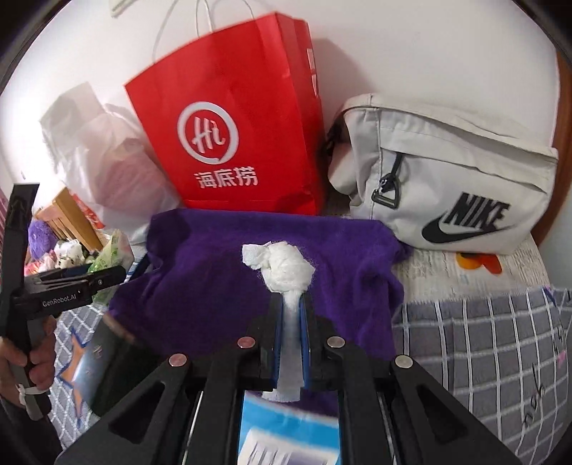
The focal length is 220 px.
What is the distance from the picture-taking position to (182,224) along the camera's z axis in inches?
13.14

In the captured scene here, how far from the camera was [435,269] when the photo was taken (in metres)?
0.230

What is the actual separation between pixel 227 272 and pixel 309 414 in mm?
203

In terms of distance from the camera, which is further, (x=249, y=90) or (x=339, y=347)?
(x=249, y=90)

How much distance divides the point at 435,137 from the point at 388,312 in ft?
0.584

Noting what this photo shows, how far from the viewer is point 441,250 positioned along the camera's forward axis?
9.62 inches

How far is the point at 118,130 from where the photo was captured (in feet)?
0.810

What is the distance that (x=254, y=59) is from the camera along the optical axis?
0.151 m

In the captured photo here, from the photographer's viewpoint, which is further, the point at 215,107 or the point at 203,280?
the point at 203,280

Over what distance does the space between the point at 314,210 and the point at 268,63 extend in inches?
7.39

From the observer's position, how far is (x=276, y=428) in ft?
0.357

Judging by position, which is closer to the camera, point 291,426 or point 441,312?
point 291,426

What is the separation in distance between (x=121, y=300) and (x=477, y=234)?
18.60 inches

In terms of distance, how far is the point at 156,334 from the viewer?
219 millimetres

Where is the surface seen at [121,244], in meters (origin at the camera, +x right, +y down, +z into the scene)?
(-0.183, 0.001, 0.186)

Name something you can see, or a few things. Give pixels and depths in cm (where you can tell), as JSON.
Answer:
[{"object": "white plastic bag", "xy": [107, 161]}, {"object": "white crumpled tissue", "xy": [282, 267], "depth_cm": 12.5}, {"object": "red paper bag", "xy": [229, 132], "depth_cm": 21.7}]

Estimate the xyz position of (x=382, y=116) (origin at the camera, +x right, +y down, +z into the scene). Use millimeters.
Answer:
(93, -129, 183)

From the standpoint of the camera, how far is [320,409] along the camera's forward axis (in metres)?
0.120
